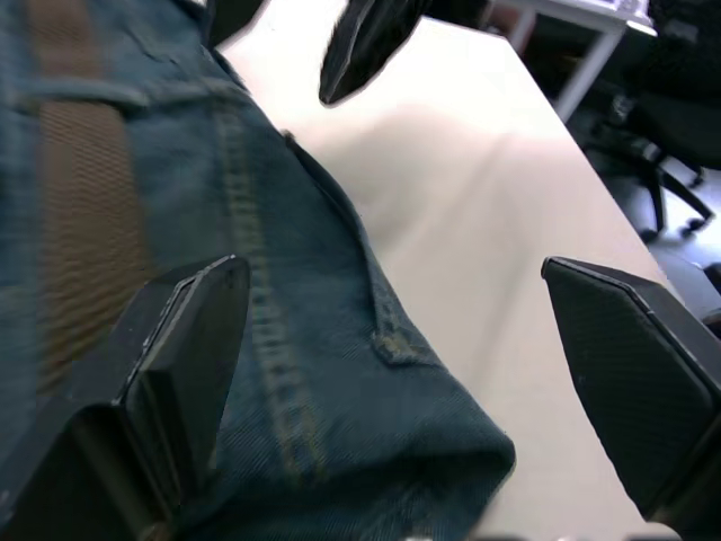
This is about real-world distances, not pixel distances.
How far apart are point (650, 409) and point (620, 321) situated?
14mm

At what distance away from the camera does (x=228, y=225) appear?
7.31 inches

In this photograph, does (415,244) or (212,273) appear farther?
(415,244)

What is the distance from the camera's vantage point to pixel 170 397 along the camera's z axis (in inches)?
2.37

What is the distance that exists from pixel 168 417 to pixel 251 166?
0.165 metres

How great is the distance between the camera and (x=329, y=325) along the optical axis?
166 millimetres

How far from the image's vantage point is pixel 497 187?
1.101 ft

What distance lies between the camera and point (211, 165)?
20.0 centimetres

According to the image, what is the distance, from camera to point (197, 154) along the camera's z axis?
20.0 centimetres

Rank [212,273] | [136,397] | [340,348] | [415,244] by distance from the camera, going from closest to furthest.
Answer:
[136,397]
[212,273]
[340,348]
[415,244]

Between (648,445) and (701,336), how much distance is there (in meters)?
0.018

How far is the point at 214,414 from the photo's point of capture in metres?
0.076

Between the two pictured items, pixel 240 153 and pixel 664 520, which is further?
pixel 240 153

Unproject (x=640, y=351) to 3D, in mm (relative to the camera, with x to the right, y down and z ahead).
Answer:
(43, 13, 68)

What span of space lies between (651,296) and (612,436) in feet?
0.081

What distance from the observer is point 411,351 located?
161 mm

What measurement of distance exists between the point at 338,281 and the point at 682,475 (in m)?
0.139

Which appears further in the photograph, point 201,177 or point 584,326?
point 201,177

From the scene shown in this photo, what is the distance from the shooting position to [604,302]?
0.256ft

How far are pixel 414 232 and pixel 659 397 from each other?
21.1 centimetres

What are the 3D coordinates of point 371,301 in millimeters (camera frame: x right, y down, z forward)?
(4, 13, 179)

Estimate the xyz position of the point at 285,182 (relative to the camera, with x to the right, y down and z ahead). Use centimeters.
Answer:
(-3.6, -4.2, 21.3)

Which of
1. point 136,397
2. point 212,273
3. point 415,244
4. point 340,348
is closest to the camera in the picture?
point 136,397
